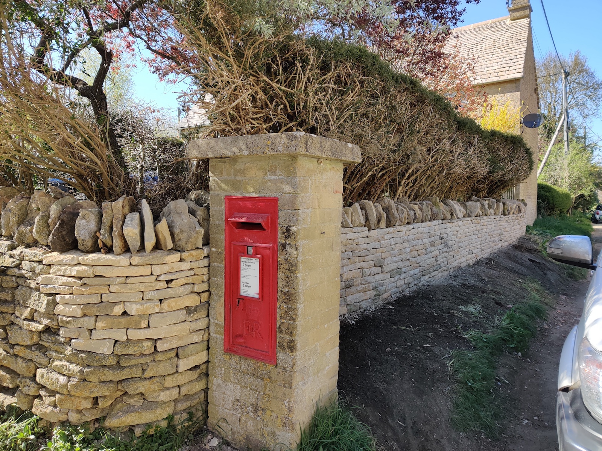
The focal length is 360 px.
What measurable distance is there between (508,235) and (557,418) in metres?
9.99

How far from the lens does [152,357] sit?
262 centimetres

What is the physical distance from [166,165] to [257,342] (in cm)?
223

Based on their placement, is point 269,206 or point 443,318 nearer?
point 269,206

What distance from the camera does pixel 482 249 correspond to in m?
8.90

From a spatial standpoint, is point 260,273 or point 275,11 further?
point 275,11

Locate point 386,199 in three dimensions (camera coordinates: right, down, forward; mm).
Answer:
(1296, -402, 5406)

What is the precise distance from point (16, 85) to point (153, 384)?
8.60 feet

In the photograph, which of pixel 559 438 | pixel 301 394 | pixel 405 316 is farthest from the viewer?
pixel 405 316

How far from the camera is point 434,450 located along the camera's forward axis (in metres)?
3.01

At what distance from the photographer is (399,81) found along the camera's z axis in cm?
493

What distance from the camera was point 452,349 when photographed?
4.18 meters

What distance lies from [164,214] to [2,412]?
222 centimetres

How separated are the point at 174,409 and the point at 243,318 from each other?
35.3 inches

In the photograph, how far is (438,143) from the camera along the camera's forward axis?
6324mm

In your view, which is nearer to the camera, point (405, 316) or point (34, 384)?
point (34, 384)

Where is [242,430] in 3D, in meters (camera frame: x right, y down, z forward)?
(-0.44, 1.54, 2.69)

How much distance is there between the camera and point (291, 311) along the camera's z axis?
2.50 meters

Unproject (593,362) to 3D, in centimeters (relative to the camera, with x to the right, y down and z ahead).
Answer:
(151, 71, 184)

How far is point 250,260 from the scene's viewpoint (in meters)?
2.62

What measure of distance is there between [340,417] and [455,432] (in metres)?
1.26

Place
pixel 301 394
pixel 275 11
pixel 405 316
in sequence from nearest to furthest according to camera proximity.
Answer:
pixel 301 394 → pixel 275 11 → pixel 405 316

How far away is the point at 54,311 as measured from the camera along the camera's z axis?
103 inches
